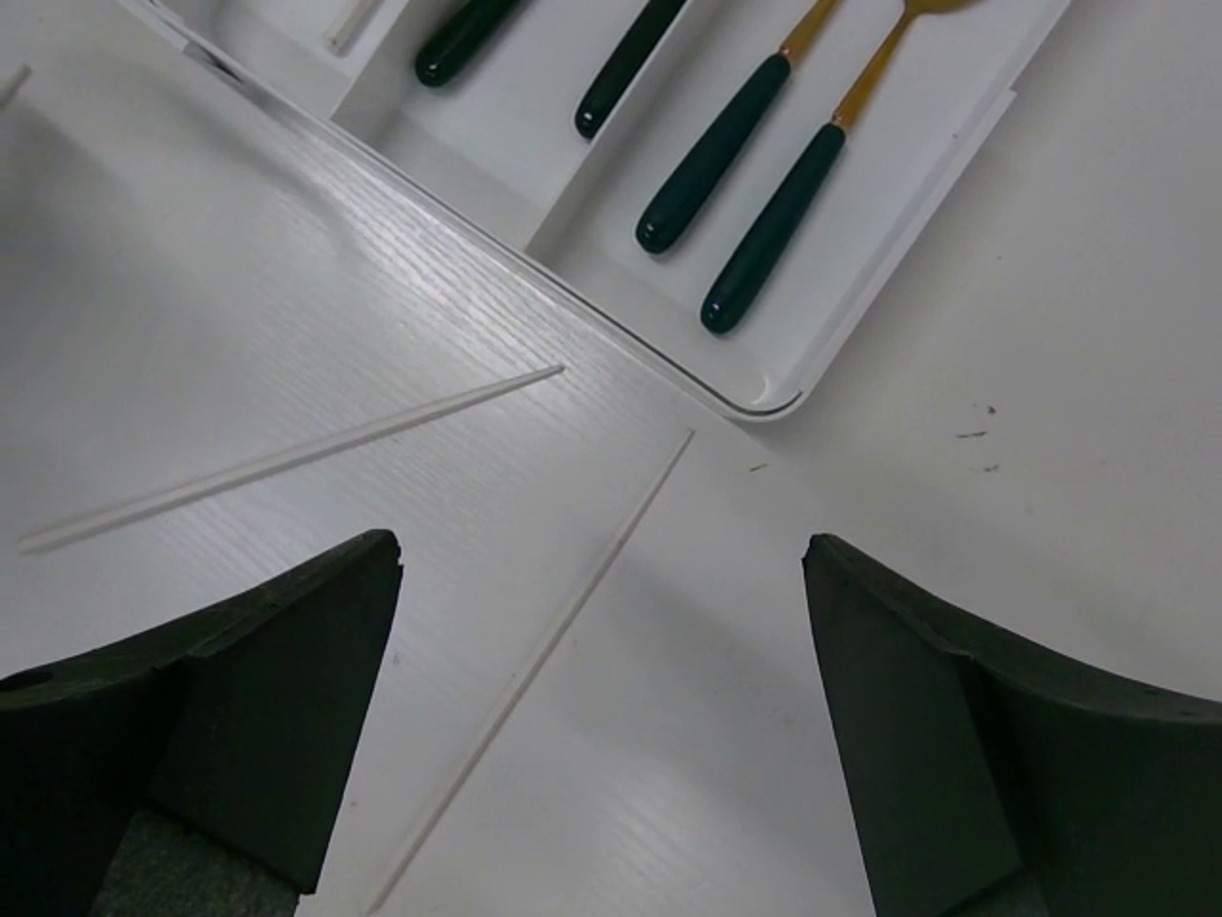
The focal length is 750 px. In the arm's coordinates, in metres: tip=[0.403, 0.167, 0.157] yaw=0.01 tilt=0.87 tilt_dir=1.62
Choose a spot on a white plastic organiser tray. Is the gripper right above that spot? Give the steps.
White plastic organiser tray: at (489, 142)
Spot straight below the gripper: (633, 503)
Offset right in the picture ≈ -0.054 m
Offset up in the picture ≈ 0.136 m
Picture right, in the arm's axes = (cos(yaw), sin(yaw)) = (cos(0.01), sin(0.01)) = (1.000, 0.010)
Picture up, in the arm's axes = (-sin(yaw), cos(yaw)) = (-0.010, 1.000)
Move = offset right · picture right + offset up · picture up = -0.054 · (1.000, 0.010) + 0.136 · (-0.010, 1.000) = (-0.055, 0.135) m
Goal = tip + move = (0.403, 0.167) + (-0.055, 0.135) = (0.348, 0.302) m
Length of the move = √((-0.055)² + 0.135²) = 0.146 m
Lined up (within 0.02 m)? 0.146 ≥ 0.02, so no
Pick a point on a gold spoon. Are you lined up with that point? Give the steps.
Gold spoon: at (753, 262)
Spot straight below the gripper: (633, 503)
Offset right in the picture ≈ 0.043 m
Offset up in the picture ≈ 0.087 m
Picture right, in the arm's axes = (cos(yaw), sin(yaw)) = (cos(0.01), sin(0.01)) = (1.000, 0.010)
Picture up, in the arm's axes = (-sin(yaw), cos(yaw)) = (-0.010, 1.000)
Move = offset right · picture right + offset up · picture up = 0.043 · (1.000, 0.010) + 0.087 · (-0.010, 1.000) = (0.042, 0.087) m
Goal = tip + move = (0.403, 0.167) + (0.042, 0.087) = (0.445, 0.254) m
Length of the move = √(0.042² + 0.087²) = 0.097 m
Lined up (within 0.02 m)? 0.097 ≥ 0.02, so no
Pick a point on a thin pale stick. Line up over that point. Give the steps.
Thin pale stick: at (73, 530)
Spot straight below the gripper: (633, 503)
Offset right in the picture ≈ -0.227 m
Offset up in the picture ≈ -0.012 m
Picture right, in the arm's axes = (cos(yaw), sin(yaw)) = (cos(0.01), sin(0.01)) = (1.000, 0.010)
Picture up, in the arm's axes = (-sin(yaw), cos(yaw)) = (-0.010, 1.000)
Move = offset right · picture right + offset up · picture up = -0.227 · (1.000, 0.010) + (-0.012) · (-0.010, 1.000) = (-0.227, -0.014) m
Goal = tip + move = (0.403, 0.167) + (-0.227, -0.014) = (0.176, 0.153) m
Length of the move = √((-0.227)² + (-0.014)²) = 0.227 m
Lined up to begin with (within 0.02 m)? 0.227 ≥ 0.02, so no
